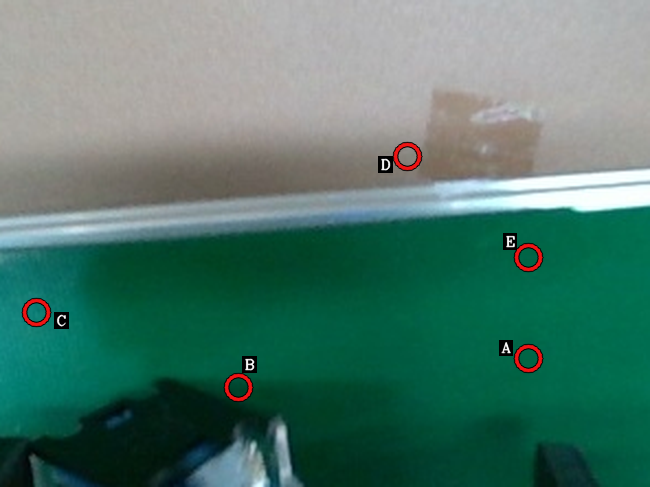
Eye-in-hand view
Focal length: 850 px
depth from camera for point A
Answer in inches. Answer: 6 inches.
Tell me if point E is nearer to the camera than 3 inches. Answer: No.
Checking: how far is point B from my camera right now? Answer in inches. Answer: 6 inches.
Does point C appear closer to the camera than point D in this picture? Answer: Yes.
